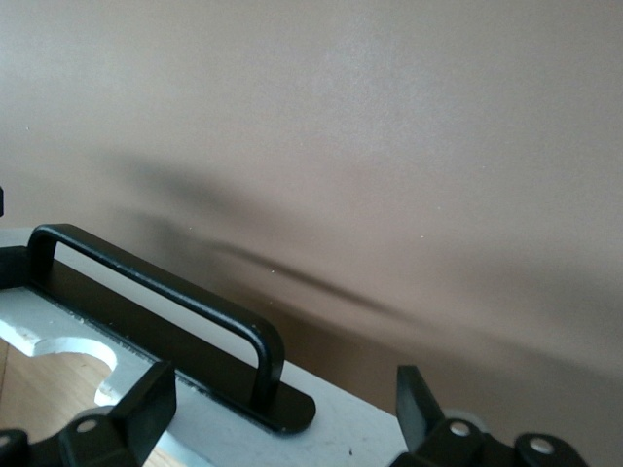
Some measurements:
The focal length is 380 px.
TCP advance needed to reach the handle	0.6 cm
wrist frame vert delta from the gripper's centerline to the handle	Up by 2.8 cm
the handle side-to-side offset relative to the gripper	Left by 3.6 cm
